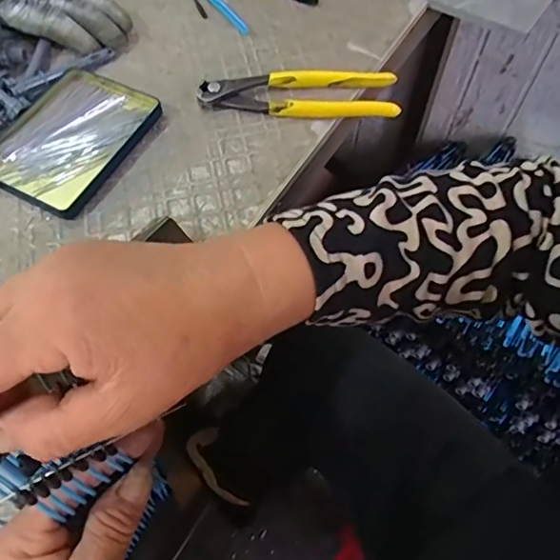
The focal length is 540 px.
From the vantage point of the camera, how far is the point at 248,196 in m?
0.411

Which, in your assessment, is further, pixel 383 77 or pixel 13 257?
pixel 383 77

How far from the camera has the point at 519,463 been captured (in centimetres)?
49.9

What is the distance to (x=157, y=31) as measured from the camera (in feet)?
1.640

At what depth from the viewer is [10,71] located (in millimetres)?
468

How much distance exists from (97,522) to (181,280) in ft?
0.406

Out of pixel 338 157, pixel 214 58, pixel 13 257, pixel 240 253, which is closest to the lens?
pixel 240 253

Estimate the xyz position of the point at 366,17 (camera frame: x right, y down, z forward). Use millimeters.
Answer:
(82, -250, 510)

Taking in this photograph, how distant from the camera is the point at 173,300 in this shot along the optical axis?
197 millimetres

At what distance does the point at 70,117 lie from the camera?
0.444 meters

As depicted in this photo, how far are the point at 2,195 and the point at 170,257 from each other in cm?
26.4

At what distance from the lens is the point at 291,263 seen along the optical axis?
22.5 cm

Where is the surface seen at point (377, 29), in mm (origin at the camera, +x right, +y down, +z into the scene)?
(91, -234, 498)

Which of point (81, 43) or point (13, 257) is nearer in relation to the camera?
point (13, 257)

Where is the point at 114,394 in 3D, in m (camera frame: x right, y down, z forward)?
(-0.059, 0.041, 0.191)

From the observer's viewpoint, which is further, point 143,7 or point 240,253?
point 143,7

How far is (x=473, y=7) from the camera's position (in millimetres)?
507

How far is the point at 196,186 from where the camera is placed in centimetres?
41.5

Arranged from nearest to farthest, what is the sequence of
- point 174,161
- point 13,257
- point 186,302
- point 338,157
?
point 186,302
point 13,257
point 174,161
point 338,157

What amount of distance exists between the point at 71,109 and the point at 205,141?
0.117 metres

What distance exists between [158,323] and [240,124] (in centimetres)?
29.4

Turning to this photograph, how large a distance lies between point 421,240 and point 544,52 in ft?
1.880

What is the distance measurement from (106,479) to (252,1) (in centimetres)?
45.3
